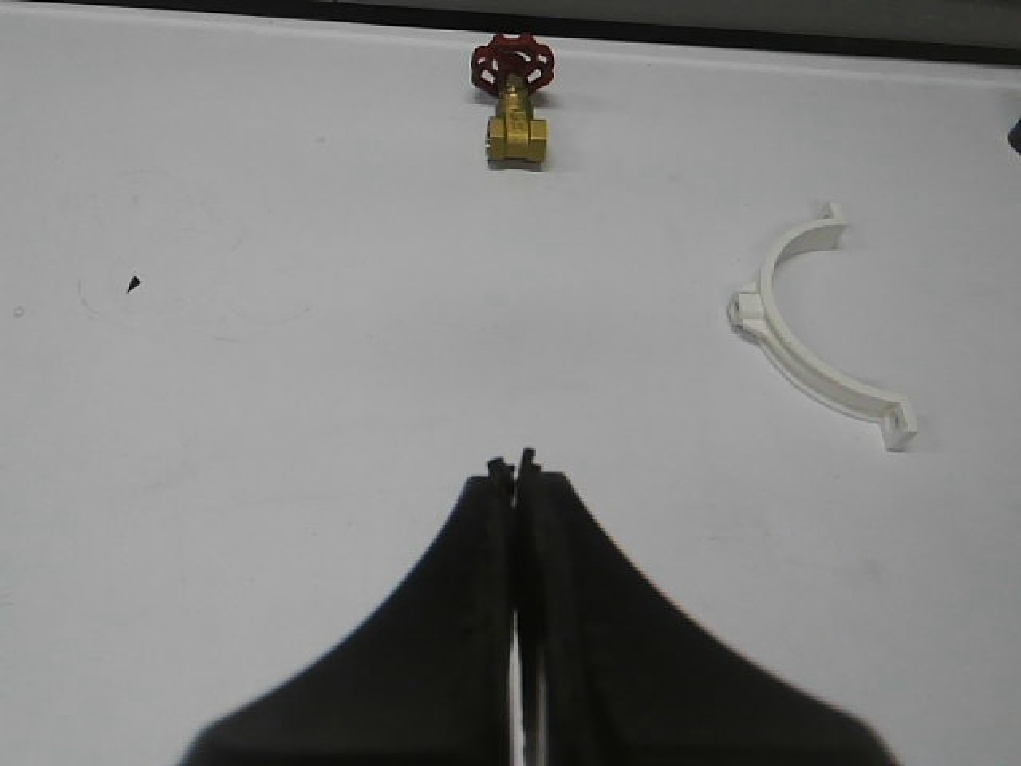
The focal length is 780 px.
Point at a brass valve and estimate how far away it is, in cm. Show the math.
Pixel: (512, 67)
Edge pixels: (512, 37), (512, 158)
Size in pixels = 158 − 37 = 121 px
Physical size ≈ 7.5 cm
Distance from the camera = focal length × physical size ÷ size in pixels = 780 × 7.5 ÷ 121 = 48.3 cm
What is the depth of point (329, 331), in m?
0.392
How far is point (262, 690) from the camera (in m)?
0.297
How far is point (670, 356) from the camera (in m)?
0.405
